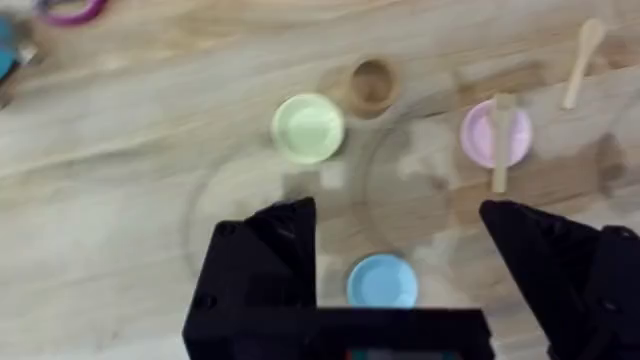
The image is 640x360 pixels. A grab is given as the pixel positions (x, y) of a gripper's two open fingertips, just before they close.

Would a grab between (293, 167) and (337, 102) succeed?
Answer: No

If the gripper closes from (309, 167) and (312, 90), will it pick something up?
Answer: Yes

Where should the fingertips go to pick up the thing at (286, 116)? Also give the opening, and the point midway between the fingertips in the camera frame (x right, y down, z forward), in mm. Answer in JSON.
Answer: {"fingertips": [[286, 97], [328, 162]], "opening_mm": 90, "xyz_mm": [-11, -62, 421]}

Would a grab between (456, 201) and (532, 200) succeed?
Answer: No

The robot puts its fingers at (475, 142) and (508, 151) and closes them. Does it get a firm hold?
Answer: No

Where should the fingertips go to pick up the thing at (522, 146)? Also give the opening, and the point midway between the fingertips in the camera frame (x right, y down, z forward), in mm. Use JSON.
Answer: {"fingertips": [[455, 139], [531, 138]], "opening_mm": 90, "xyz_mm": [205, -52, 423]}

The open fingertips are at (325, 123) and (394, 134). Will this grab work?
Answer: No

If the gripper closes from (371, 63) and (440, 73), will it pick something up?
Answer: No

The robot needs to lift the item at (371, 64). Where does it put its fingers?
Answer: [[337, 72], [398, 109]]

